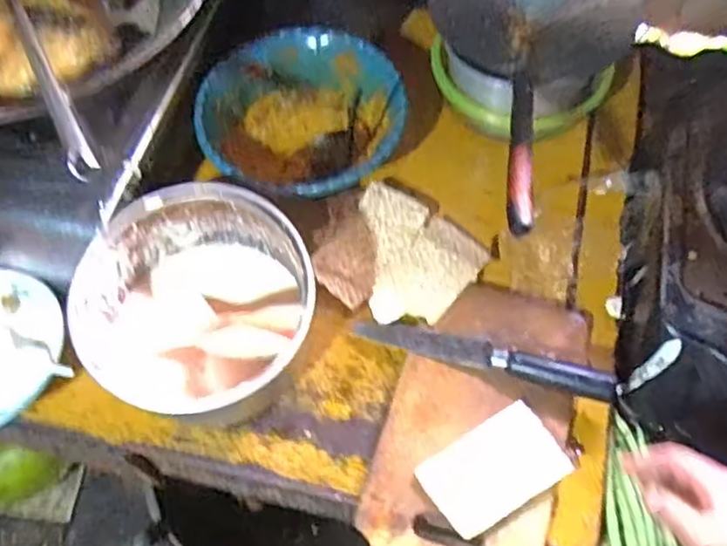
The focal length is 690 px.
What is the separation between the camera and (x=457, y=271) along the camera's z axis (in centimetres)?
68.9

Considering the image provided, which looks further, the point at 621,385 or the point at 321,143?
the point at 321,143

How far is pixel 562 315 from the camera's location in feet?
2.204

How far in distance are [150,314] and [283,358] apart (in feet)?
0.602

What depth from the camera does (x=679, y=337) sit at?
0.608 m

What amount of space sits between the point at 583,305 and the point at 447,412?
0.574 feet

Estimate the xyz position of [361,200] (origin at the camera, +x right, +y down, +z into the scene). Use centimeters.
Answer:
(-0.2, -7.6, 72.6)

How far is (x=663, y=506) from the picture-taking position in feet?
1.579

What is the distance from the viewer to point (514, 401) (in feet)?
2.014

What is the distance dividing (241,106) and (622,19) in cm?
42.5

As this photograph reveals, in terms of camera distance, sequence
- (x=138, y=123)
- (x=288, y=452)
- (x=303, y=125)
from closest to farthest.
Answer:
(x=288, y=452), (x=138, y=123), (x=303, y=125)

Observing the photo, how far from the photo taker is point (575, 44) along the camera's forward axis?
0.767 metres

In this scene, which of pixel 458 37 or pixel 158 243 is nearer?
pixel 158 243

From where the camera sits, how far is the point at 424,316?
66.9cm

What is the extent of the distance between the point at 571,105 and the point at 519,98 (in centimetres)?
14.3

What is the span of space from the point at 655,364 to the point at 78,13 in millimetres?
632

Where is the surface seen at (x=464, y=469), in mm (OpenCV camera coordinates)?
(86, 167, 591)

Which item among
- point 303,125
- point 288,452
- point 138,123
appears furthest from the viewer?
point 303,125

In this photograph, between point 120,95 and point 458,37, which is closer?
point 120,95

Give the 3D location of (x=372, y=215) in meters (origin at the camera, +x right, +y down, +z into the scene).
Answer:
(0.009, -0.059, 0.719)

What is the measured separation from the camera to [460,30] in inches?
29.70

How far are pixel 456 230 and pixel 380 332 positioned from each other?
135 mm

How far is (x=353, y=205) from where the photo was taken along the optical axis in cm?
72.5
